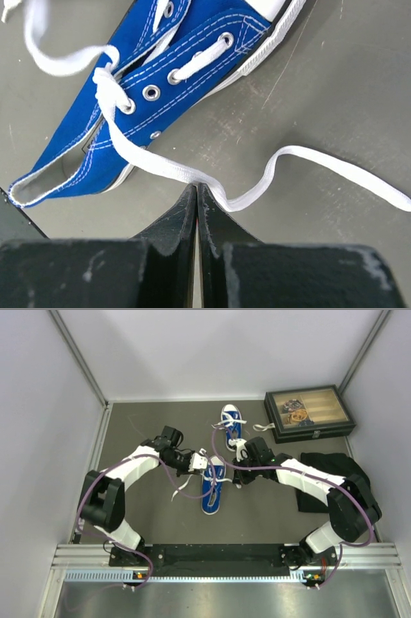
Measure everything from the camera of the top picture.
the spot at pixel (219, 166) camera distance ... 21.3 cm
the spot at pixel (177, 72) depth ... 14.6 cm
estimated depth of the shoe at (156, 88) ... 14.6 cm
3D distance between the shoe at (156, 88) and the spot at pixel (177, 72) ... 1.5 cm
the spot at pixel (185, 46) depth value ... 14.0 cm
